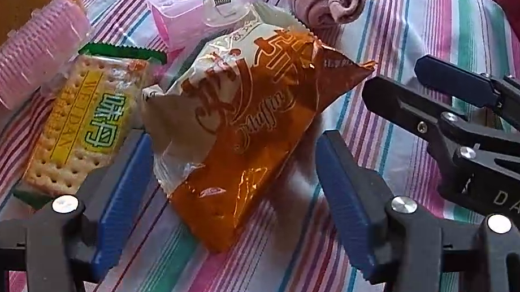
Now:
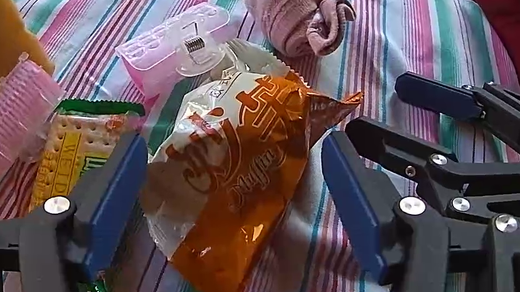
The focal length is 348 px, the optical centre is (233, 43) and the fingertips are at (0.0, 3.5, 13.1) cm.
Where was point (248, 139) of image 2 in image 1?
[261, 79]
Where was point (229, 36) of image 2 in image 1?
out of view
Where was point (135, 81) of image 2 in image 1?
[162, 34]
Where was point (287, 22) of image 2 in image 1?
out of view
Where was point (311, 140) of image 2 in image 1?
[322, 101]
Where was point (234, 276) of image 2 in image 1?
[231, 222]
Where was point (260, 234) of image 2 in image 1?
[262, 180]
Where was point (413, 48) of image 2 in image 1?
[432, 36]
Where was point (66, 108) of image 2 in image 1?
[92, 50]
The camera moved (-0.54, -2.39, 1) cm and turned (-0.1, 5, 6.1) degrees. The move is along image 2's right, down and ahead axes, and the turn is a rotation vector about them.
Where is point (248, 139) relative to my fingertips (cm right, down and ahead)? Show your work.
Match in image 1: (261, 79)
Lens distortion: small
Corrected for the turn = (261, 79) rotated by (0.1, -5, -6.1) degrees = (234, 77)
Parallax in y = 77 - 139 = -62 px
Pixels from centre = 77 - 43 = 34 px
Depth = (focal length * move down - pixels from centre * move ahead) / parallax = (348 * (-2.39) - 34 * 1) / (-62) = (-831.72 - 34) / (-62) = -865.72 / (-62) = 14.0 cm
Right of the camera = (x - centre x) * depth / focal length = (248 - 233) * 14.0 / 348 = 0.6 cm
Down from the camera = (y - centre y) * depth / focal length = (139 - 43) * 14.0 / 348 = 3.9 cm
From the fingertips = (right, down, depth) - fingertips = (0.6, 3.9, 14.0) - (0.0, 3.5, 13.1) = (0.6, 0.4, 0.9) cm
Between the fingers? maybe
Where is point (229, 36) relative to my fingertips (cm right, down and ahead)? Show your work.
Match in image 1: out of view, so can't triangulate
Estimated depth ≈ 19.8 cm
Right of the camera = (x - centre x) * depth / focal length = (229 - 233) * 19.8 / 348 = -0.2 cm
Down from the camera = (y - centre y) * depth / focal length = (36 - 43) * 19.8 / 348 = -0.4 cm
From the fingertips = (right, down, depth) - fingertips = (-0.2, -0.4, 19.8) - (0.0, 3.5, 13.1) = (-0.2, -3.9, 6.7) cm
Between the fingers? no
